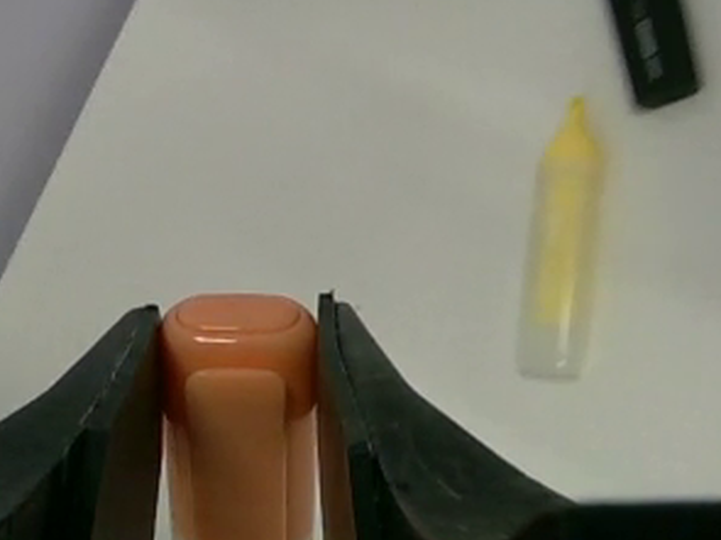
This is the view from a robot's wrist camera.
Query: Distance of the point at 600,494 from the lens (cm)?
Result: I'd say 32.7 cm.
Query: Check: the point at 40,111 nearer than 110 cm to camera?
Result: Yep
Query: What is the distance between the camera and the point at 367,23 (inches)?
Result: Roughly 17.6 in.
